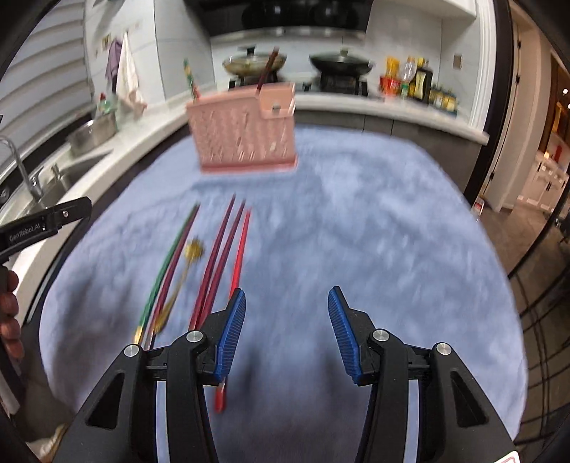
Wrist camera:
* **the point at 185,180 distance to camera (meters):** 0.38
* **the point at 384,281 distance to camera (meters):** 0.21
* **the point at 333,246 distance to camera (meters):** 0.24
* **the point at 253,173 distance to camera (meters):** 0.37
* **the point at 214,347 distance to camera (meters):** 0.07
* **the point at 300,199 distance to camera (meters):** 0.30
